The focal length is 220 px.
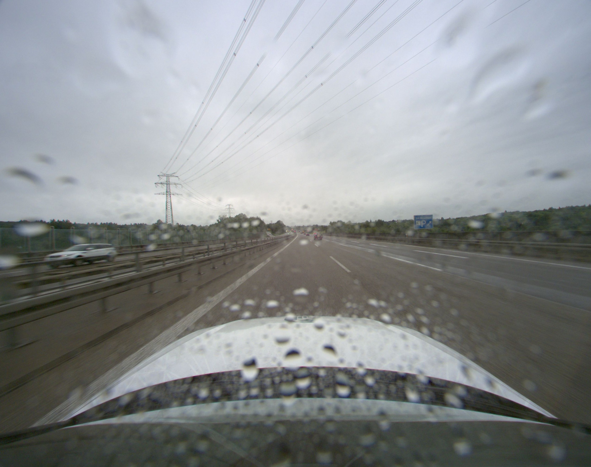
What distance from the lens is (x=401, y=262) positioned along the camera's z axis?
37.2 feet

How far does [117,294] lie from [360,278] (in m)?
6.50

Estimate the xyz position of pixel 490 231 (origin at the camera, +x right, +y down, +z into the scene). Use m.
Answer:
(15.74, -0.06, 18.27)

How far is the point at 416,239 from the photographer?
27530 mm

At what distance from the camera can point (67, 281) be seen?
571cm

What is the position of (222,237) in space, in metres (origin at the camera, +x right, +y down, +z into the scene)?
(-24.64, 1.67, 70.41)

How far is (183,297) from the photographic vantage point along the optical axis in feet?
17.8

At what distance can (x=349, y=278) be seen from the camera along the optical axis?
7.72 m

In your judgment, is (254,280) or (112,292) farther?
(254,280)

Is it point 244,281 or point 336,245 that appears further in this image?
point 336,245

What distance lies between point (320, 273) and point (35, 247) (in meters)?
28.6

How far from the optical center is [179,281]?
6.96m

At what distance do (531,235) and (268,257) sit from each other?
17.7 metres

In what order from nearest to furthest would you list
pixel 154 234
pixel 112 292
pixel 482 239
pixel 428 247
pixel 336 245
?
pixel 112 292 → pixel 482 239 → pixel 428 247 → pixel 336 245 → pixel 154 234

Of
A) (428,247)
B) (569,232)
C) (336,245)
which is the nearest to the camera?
(569,232)

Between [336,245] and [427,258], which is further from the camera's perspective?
[336,245]

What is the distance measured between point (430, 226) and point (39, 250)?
4245 cm

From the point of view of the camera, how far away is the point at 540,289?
570 cm

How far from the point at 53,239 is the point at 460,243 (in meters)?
40.7

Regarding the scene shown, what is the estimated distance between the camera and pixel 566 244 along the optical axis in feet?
38.8

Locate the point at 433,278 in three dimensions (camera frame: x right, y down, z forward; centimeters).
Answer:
(440, 151, 726)

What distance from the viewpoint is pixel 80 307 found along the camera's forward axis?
3.50 m

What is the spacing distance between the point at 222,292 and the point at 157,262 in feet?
17.4
